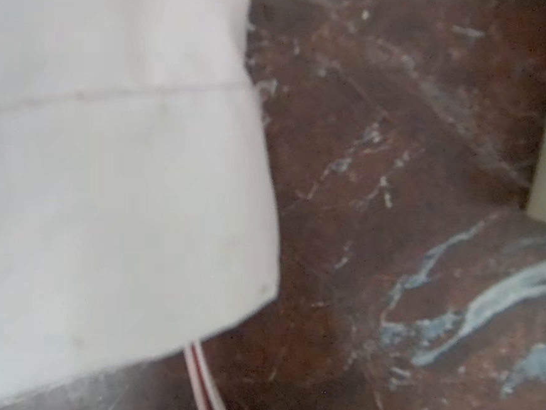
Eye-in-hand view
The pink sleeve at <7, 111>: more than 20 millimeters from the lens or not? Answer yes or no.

Yes

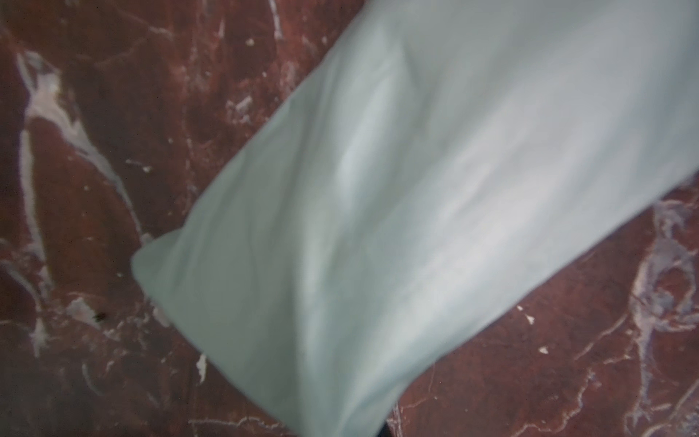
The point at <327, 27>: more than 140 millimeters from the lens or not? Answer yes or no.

No

